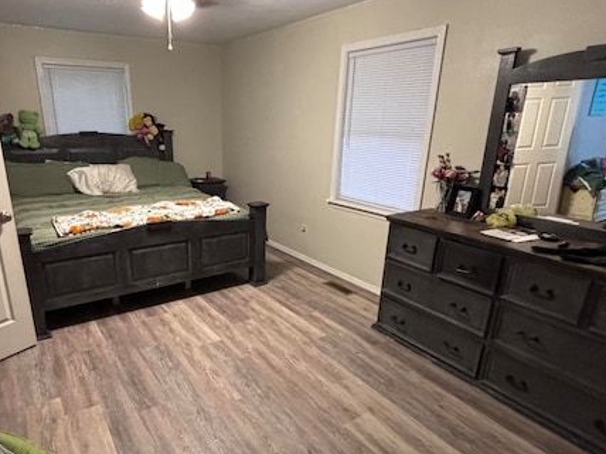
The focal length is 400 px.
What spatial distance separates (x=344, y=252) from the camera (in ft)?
12.7

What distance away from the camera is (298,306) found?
10.7ft

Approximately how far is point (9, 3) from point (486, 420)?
452 cm

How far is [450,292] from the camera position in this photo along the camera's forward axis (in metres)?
2.49

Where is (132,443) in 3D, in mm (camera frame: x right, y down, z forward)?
(-803, 1018, 1718)

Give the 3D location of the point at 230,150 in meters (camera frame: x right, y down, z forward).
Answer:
(-1.02, -1.02, 5.42)

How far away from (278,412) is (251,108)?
12.4ft

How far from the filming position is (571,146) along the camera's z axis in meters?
2.39

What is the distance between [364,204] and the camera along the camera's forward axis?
3.71m

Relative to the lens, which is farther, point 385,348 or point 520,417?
point 385,348

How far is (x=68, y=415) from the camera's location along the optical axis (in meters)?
1.84

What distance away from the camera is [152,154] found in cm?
484

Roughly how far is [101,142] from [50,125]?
0.55 m

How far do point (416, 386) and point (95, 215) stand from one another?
8.37ft

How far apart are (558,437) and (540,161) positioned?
1.49 metres

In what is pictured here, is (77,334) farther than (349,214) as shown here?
No

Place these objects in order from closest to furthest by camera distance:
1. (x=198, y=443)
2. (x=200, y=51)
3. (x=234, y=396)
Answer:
1. (x=198, y=443)
2. (x=234, y=396)
3. (x=200, y=51)

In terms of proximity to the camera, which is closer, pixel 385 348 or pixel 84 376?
pixel 84 376

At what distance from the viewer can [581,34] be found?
2371 millimetres

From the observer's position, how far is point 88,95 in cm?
444

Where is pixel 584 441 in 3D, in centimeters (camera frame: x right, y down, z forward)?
(129, 102, 200)

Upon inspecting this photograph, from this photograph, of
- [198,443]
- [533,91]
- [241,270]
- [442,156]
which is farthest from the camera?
[241,270]

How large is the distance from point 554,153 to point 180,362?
2.48m
